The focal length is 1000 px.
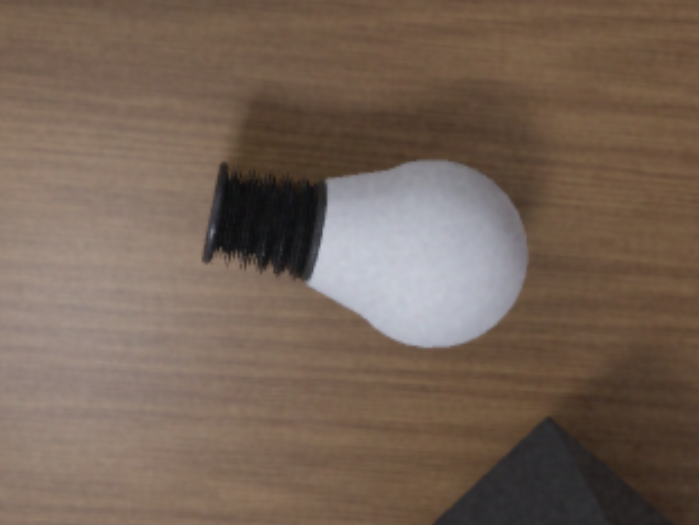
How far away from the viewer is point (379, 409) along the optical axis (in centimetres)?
28.4

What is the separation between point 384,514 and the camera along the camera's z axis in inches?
11.65

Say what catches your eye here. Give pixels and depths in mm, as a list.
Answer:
- bulb (384,243): 225 mm

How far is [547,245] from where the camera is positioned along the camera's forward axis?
272mm

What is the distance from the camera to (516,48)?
253mm

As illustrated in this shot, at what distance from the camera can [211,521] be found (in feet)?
0.958
